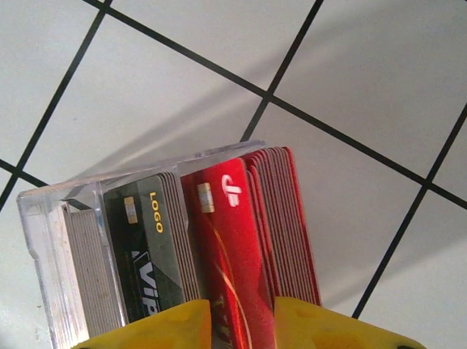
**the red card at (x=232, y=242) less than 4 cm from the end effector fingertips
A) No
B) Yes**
B) Yes

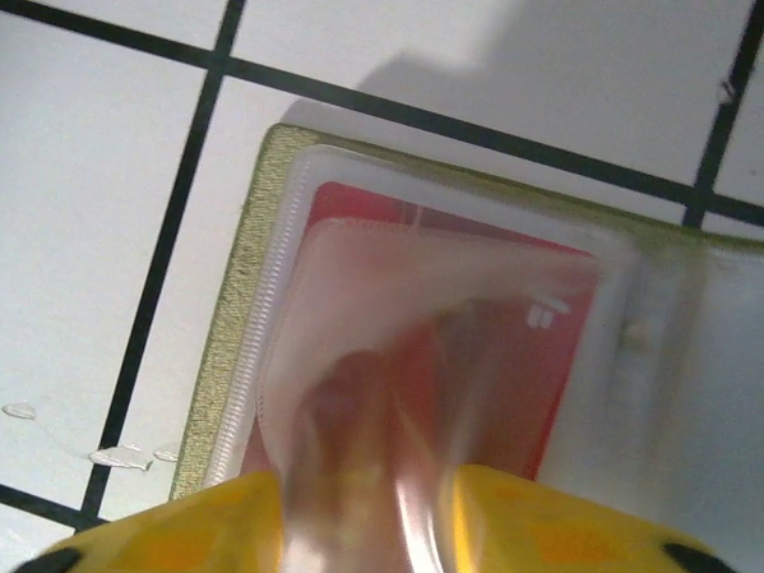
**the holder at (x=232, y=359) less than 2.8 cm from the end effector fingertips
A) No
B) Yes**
A) No

